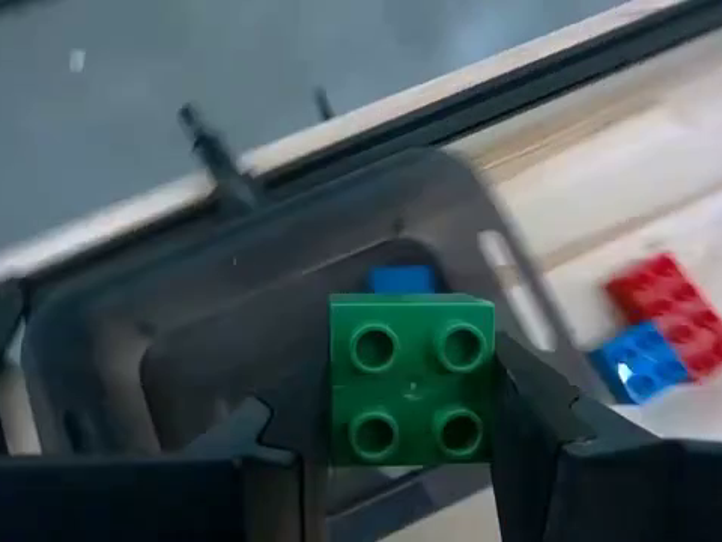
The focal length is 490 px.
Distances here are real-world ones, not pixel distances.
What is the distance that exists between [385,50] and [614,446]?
56.30 inches

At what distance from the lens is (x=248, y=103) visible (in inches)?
51.47

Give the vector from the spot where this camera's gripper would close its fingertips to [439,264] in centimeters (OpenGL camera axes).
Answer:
(3.6, 2.4, -16.8)

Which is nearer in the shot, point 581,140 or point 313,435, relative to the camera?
point 313,435

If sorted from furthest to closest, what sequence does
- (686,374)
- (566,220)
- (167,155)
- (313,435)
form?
(167,155), (566,220), (686,374), (313,435)

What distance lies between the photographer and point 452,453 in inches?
3.40

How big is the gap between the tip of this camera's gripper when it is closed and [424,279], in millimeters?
140

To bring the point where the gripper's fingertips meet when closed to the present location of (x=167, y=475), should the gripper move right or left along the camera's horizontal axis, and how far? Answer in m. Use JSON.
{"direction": "left", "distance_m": 0.022}

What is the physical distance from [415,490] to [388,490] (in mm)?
13

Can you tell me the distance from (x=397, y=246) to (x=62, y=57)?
1487mm

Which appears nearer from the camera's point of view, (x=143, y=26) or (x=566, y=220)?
(x=566, y=220)

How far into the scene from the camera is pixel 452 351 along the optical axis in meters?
0.091

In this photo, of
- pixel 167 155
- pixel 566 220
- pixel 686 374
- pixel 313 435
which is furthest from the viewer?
pixel 167 155

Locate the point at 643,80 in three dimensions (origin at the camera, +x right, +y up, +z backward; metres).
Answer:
(0.180, 0.121, -0.312)

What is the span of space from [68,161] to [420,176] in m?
1.329

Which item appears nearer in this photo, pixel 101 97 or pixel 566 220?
pixel 566 220

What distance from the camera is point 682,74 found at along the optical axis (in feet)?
1.026

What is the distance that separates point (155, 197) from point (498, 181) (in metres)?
0.202

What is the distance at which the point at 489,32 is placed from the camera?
4.434ft

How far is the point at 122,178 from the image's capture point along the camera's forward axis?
4.093 ft

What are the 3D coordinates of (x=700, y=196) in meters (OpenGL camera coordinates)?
(0.202, 0.044, -0.291)

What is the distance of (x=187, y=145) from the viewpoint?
1274 mm

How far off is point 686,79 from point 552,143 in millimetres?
102

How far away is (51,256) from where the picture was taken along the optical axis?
0.264 metres

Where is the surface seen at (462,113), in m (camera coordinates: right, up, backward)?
(0.061, 0.094, -0.294)

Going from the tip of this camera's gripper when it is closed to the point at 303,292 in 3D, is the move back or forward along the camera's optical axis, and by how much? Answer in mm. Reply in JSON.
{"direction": "forward", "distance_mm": 163}

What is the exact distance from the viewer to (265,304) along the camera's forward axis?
27.1cm
